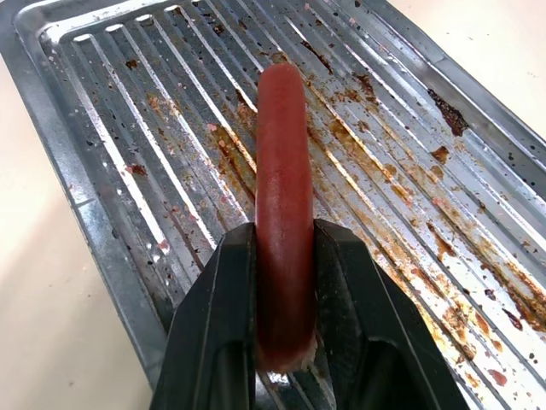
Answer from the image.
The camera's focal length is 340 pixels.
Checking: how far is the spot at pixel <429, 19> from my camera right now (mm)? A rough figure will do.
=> 160
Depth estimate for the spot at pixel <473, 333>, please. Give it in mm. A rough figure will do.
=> 103
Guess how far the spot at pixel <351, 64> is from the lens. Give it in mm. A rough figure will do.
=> 143
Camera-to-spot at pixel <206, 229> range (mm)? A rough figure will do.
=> 108
